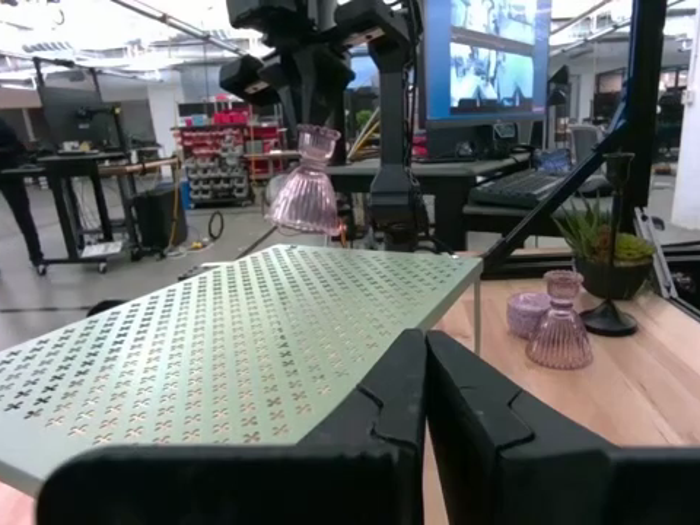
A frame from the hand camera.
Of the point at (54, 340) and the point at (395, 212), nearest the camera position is the point at (54, 340).
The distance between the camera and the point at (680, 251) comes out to 77 cm.
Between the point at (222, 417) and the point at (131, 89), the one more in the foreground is the point at (222, 417).
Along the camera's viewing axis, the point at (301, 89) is 44 cm out.
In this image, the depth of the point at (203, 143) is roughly 369 cm.
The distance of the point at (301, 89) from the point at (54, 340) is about 28 cm.
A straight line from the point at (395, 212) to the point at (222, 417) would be 54 cm long.
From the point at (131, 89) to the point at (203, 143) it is 82 cm.
